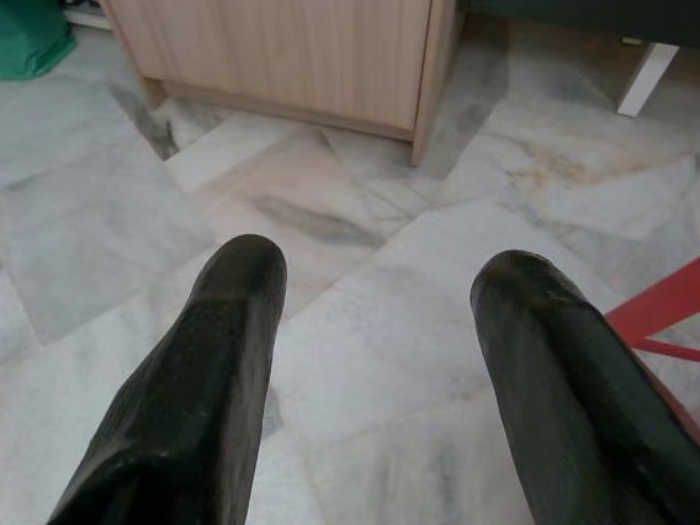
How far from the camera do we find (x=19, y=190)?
911 millimetres

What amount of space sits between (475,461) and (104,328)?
23.03 inches

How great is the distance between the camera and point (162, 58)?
2.881 ft

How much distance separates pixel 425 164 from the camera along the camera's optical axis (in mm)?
928

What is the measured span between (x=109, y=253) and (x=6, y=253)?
181 millimetres

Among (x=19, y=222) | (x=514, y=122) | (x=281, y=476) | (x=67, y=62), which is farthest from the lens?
(x=67, y=62)

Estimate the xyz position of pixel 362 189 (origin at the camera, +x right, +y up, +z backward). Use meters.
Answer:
(0.024, 0.132, -0.900)

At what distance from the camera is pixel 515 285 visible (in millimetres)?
87

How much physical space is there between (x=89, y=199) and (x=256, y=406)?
0.949m

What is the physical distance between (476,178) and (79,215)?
2.363ft

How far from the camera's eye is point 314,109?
2.863ft

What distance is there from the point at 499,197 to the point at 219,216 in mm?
498

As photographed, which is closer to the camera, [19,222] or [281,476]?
[281,476]

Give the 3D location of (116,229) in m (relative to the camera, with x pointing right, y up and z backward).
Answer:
(-0.408, 0.057, -0.865)

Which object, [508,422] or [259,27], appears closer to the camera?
[508,422]

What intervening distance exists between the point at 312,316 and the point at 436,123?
0.470m

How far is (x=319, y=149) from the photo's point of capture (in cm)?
94.5

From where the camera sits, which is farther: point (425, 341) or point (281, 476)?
point (425, 341)

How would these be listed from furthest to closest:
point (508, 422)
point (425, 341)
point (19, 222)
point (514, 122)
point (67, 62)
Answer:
point (67, 62) > point (514, 122) > point (19, 222) > point (425, 341) > point (508, 422)

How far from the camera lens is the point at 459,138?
95.9cm

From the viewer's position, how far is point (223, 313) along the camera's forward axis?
0.233 feet

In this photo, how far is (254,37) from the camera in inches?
30.64

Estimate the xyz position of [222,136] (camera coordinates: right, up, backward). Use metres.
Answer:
(-0.248, 0.246, -0.965)
